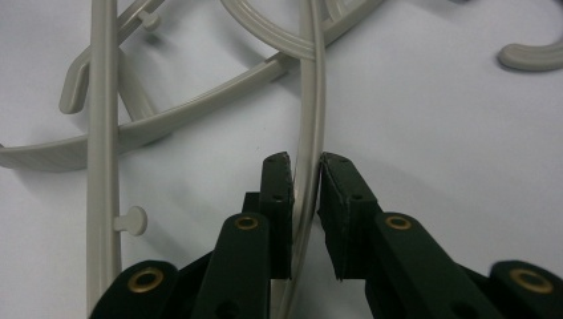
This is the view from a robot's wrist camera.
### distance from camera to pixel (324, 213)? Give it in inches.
~3.5 inches.

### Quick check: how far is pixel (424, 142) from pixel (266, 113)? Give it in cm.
~7.0 centimetres.

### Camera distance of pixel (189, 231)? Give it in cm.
~11.9 centimetres.

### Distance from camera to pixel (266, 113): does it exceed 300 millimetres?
No.

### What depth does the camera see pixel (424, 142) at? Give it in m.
~0.122 metres.

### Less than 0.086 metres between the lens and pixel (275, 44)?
No.

